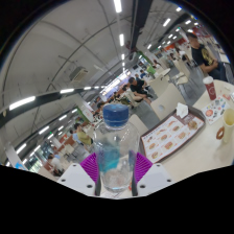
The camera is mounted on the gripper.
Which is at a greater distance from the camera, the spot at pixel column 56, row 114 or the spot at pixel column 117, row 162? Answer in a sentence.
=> The spot at pixel column 56, row 114 is further away.
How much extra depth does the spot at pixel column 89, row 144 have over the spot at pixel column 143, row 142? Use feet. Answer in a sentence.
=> I'd say 6.3 ft.
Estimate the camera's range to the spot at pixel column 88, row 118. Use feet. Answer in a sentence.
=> I'd say 22.4 ft.
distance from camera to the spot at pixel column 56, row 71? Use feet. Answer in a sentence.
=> The camera is 9.5 ft from the spot at pixel column 56, row 71.
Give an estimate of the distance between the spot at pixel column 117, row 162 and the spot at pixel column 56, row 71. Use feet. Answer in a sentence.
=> My estimate is 14.3 ft.
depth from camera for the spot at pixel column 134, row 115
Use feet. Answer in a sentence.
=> It's about 2.5 ft away.
